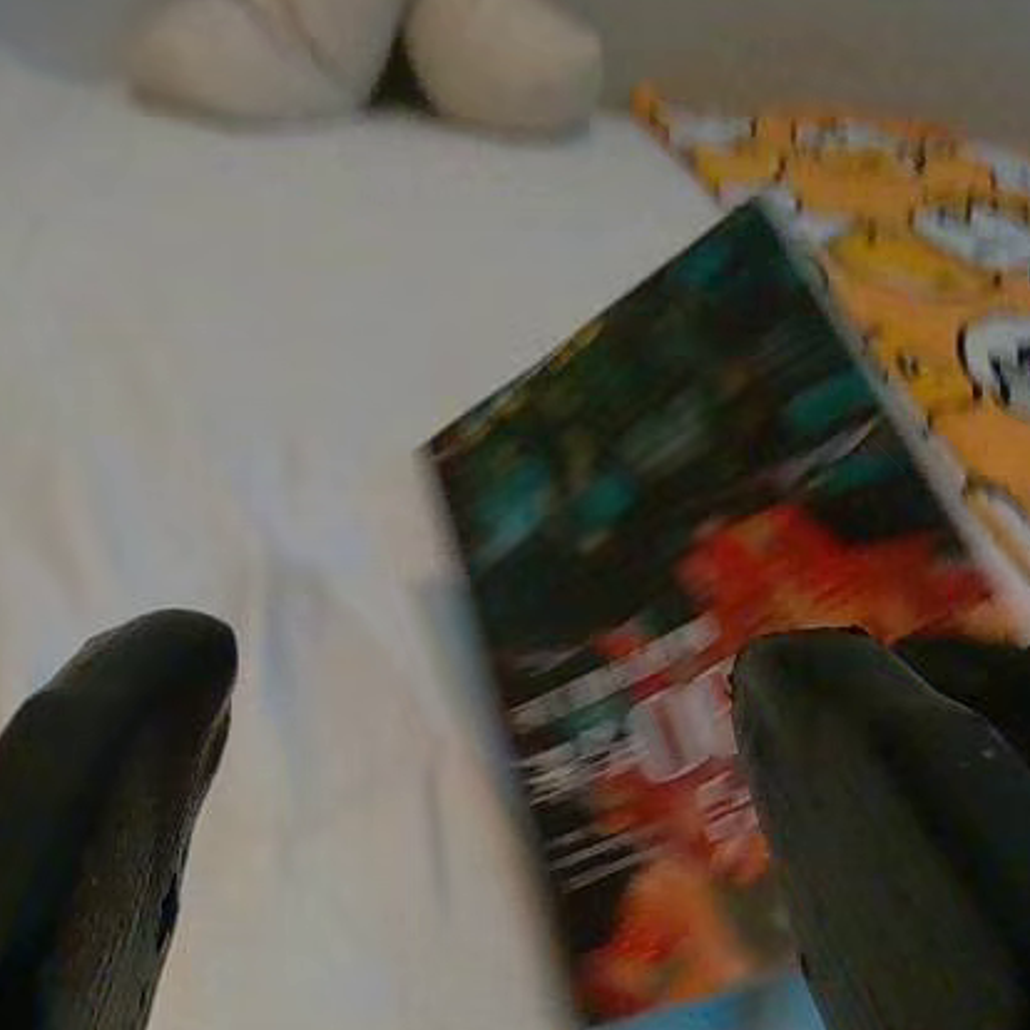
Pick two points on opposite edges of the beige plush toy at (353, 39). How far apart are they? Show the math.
Physical span ≈ 43.8 cm
Endpoints: (138, 32), (598, 49)
Span in the image = √((598 - 138)² + (49 - 32)²) = 460 px
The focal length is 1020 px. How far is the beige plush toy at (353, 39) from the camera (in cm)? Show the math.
Depth = focal length · physical span / span in the image = 1020 · 43.8 / 460 = 97.1 cm
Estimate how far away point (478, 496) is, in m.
0.375
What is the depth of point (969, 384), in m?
0.601
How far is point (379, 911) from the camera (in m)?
0.289
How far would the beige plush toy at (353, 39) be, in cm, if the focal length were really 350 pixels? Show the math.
Depth = focal length · physical span / span in the image = 350 · 43.8 / 460 = 33.3 cm
